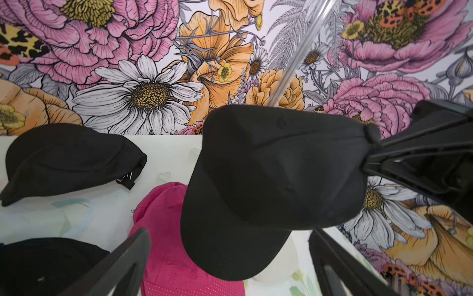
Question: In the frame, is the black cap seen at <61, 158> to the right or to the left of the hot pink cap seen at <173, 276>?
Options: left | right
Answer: left

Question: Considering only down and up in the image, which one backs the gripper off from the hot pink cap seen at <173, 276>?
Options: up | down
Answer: up

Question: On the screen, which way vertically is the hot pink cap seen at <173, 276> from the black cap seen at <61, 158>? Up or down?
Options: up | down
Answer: down

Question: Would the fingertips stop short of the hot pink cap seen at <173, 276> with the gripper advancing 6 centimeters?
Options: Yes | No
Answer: Yes

